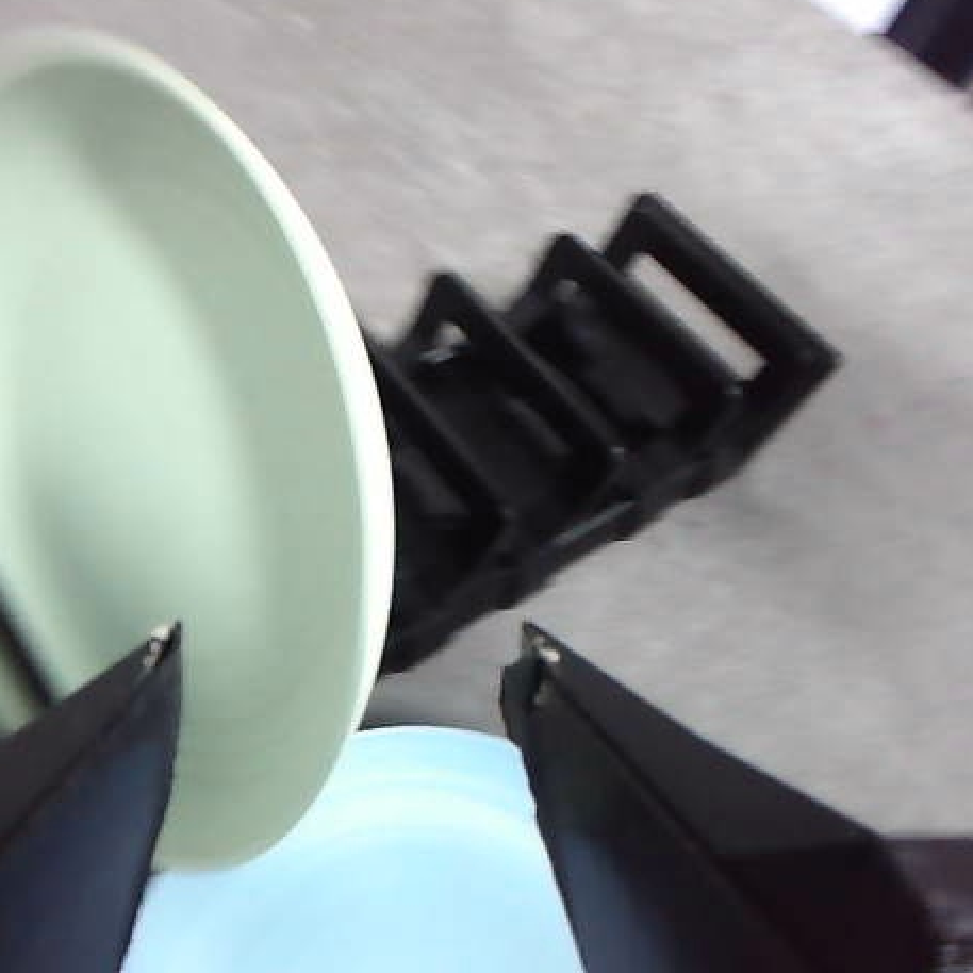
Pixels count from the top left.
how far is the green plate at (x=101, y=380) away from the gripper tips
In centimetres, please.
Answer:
16
